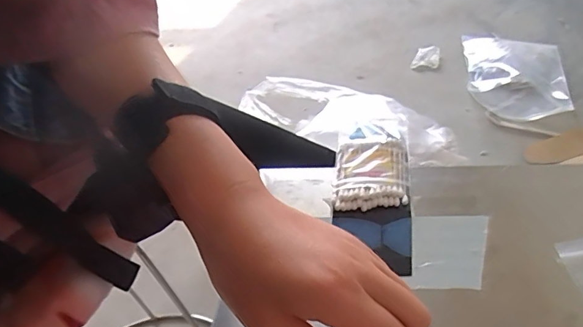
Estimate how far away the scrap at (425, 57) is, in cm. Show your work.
Opposite edges: (410, 63), (440, 63)
Real size ~ 9.1 cm
Apparent size = 440 - 410 = 30 px
Focal length ~ 450 px
Distance = focal length * real size / apparent size = 450 * 9.1 / 30 = 136.5 cm
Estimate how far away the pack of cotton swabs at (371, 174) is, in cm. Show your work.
Opposite edges: (333, 182), (409, 181)
Real size ~ 6.5 cm
Apparent size = sqrt((409 - 333)**2 + (182 - 181)**2) = 76 px
Distance = focal length * real size / apparent size = 450 * 6.5 / 76 = 38.5 cm
